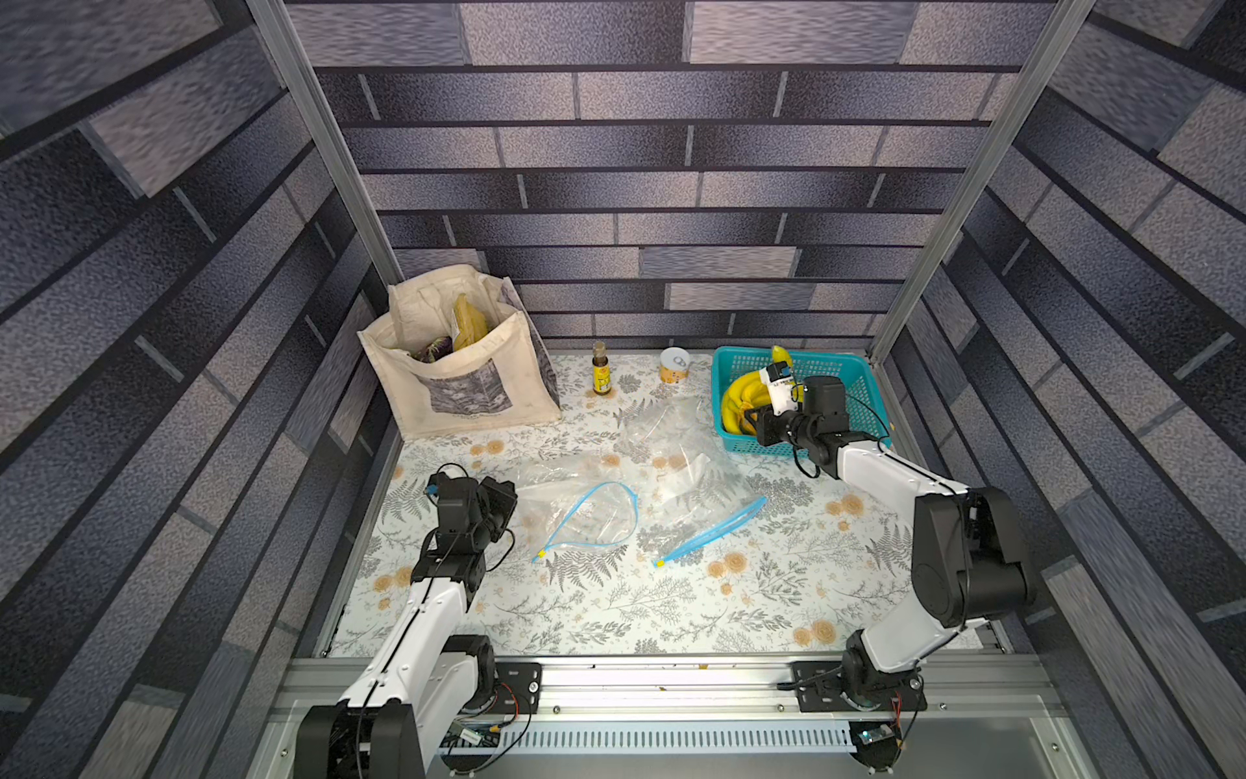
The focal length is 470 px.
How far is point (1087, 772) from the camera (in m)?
0.70
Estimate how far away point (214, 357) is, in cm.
62.4
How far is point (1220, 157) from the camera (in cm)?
53.1
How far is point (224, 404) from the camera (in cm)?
64.0
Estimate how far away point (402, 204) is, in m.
0.95
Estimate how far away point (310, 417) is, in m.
0.81
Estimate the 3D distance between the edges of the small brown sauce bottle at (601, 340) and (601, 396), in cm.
15.1
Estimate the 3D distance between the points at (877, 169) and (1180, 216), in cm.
44.4
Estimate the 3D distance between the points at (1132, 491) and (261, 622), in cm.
125.2
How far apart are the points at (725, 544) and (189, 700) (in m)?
0.81
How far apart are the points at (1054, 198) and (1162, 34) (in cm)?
21.1
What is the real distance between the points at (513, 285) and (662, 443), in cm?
46.5
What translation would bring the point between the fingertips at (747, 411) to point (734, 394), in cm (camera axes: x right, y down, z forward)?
-2.0, -3.5, 3.3
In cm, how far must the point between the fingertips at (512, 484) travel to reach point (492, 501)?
10.4
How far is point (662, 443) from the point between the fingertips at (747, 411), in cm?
20.6
